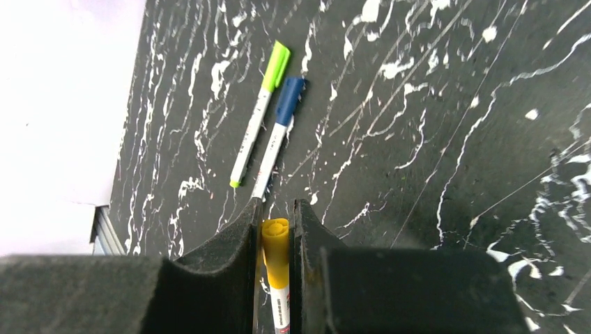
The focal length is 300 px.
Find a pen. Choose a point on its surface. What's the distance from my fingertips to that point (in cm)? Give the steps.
Where the fingertips would meet: pixel (279, 204), depth ≈ 14.9 cm
Pen: pixel (279, 55), depth ≈ 25.4 cm
Forward = object depth - fingertip depth = 25.4 - 14.9 = 10.5 cm
Right of the fingertips ≈ -0.5 cm
Down from the fingertips ≈ -11.4 cm
Total distance = √(forward² + right² + down²) = √(10.5² + (-0.5)² + (-11.4)²) = 15.5 cm
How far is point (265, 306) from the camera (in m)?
0.276
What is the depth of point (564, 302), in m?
0.138
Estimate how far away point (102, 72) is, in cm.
50.5
